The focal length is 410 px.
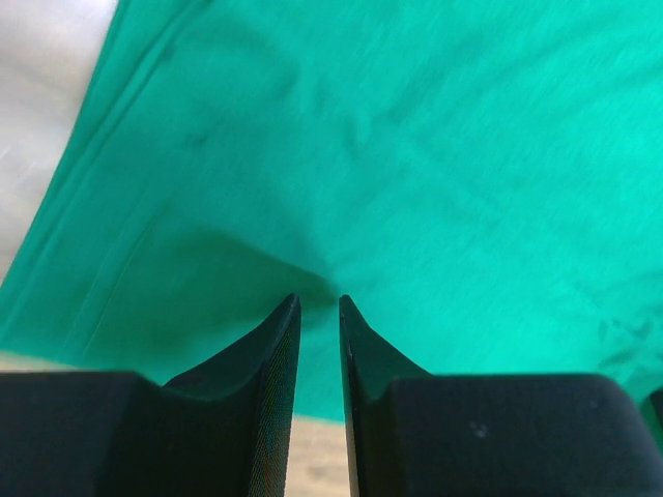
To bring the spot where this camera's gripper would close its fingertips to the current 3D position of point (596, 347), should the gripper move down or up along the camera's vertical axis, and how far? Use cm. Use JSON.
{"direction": "down", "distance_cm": 3.6}

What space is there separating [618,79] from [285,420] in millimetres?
182

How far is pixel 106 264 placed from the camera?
0.412 ft

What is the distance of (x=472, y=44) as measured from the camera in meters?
0.138

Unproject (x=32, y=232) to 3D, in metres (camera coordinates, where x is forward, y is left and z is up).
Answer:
(0.116, 0.087, 0.006)

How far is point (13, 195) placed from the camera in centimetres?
11.2

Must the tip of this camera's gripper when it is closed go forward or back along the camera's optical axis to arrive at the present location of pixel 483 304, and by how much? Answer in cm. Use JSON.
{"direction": "forward", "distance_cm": 4.0}

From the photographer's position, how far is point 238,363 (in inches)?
3.32

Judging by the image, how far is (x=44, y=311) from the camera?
12.5cm

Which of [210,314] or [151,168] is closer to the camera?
[151,168]

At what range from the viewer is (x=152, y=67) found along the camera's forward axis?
0.109m

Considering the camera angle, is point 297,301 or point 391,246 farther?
point 391,246

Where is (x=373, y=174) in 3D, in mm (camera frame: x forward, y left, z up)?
(144, -14, 28)

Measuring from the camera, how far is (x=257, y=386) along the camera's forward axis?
0.234ft

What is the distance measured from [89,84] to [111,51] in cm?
1.1

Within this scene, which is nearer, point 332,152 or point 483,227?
point 332,152

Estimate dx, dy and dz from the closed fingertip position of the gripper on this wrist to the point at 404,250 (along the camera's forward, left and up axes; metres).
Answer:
(0.013, -0.034, 0.020)

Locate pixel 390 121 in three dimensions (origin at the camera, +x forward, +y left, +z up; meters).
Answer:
(0.138, -0.019, 0.045)

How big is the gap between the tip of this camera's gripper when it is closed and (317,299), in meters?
0.008

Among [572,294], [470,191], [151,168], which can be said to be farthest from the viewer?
[572,294]

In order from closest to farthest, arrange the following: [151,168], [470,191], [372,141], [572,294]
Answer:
[151,168], [372,141], [470,191], [572,294]

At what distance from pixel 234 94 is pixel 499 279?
0.453ft

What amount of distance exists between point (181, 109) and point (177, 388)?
81mm

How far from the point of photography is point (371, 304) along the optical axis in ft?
0.549

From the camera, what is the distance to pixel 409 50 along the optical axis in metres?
0.131

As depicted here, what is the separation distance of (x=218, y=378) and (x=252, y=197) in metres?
0.072

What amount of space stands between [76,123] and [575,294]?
0.226 meters
